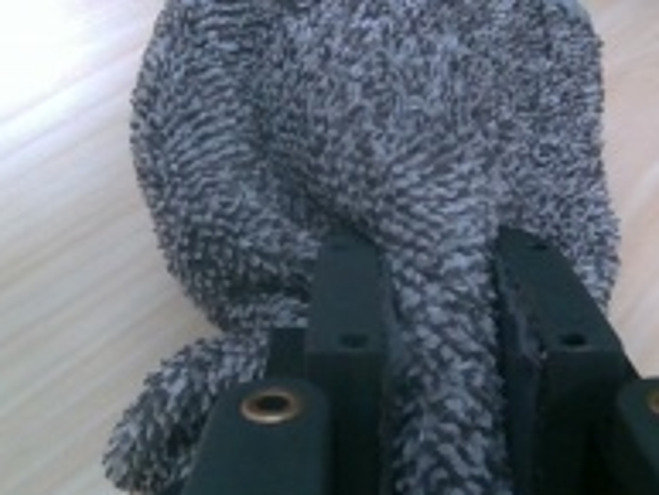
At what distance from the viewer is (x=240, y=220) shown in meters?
0.11

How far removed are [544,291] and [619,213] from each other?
13.4cm

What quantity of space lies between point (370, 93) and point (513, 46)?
0.03 metres

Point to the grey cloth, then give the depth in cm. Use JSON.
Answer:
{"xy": [373, 124], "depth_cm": 10.4}

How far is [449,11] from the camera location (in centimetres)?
12.0

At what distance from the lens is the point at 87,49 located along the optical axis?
0.753 ft

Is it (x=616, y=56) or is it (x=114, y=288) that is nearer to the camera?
(x=114, y=288)

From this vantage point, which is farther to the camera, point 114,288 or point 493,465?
point 114,288

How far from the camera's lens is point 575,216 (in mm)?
114

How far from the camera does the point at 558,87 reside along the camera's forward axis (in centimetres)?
12.6

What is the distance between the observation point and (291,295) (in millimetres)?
108

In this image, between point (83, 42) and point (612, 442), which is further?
point (83, 42)

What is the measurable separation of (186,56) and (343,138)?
32 millimetres

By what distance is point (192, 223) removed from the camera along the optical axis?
0.11 metres

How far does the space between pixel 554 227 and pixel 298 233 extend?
0.04 m

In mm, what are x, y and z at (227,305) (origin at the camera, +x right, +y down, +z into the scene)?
(-16, 9, 115)

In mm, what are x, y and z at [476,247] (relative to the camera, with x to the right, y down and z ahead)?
(19, 0, 95)

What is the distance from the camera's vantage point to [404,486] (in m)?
0.08
